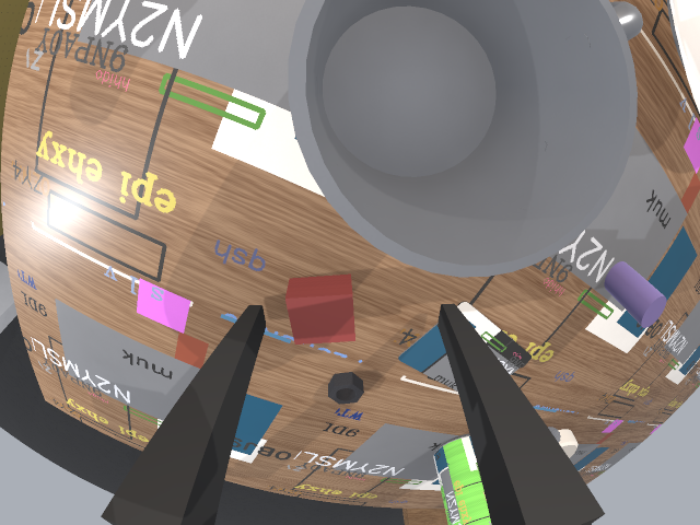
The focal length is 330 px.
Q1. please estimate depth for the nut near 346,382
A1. 0.185 m

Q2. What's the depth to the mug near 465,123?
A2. 0.119 m

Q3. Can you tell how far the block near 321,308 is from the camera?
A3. 0.146 m

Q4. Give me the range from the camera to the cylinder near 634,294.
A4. 0.142 m

